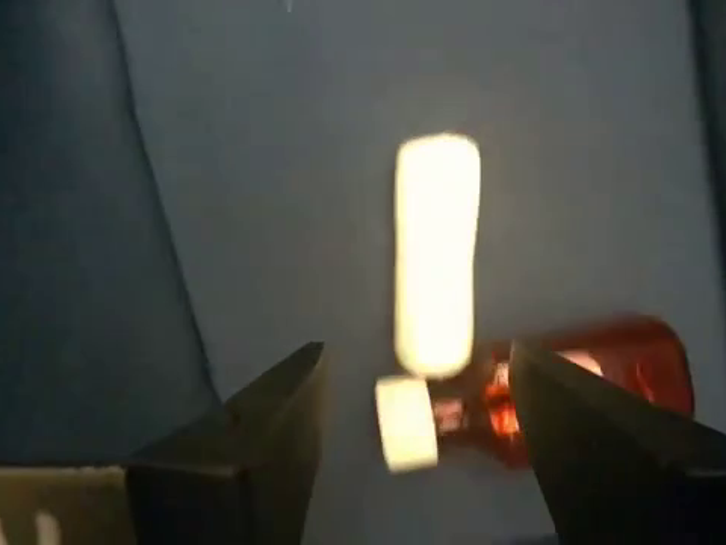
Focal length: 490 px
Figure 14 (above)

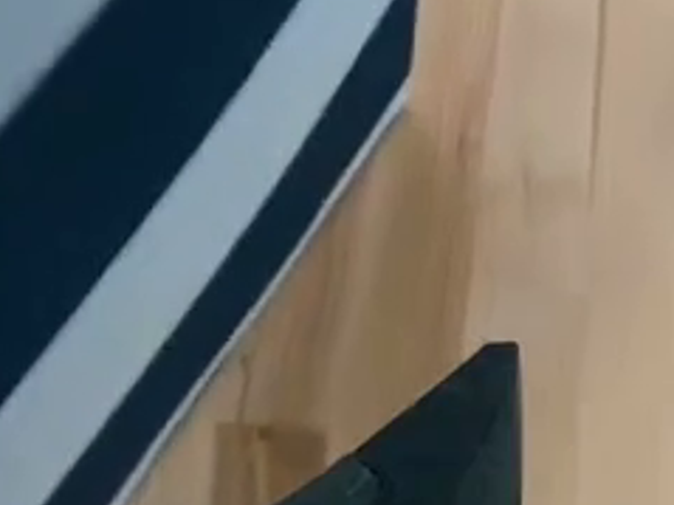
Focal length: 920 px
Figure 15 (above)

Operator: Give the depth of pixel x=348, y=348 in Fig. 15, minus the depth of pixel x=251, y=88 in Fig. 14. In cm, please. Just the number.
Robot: 17.5
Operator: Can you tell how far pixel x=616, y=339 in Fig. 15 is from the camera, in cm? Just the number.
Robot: 33.1
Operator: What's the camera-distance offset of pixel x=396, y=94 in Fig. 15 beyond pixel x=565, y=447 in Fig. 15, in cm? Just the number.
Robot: 5.4
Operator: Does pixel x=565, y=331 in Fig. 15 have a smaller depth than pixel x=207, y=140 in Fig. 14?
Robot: no
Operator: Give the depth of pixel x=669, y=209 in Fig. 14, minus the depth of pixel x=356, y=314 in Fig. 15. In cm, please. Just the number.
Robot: -17.4
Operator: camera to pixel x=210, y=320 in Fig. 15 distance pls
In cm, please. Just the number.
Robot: 32.1
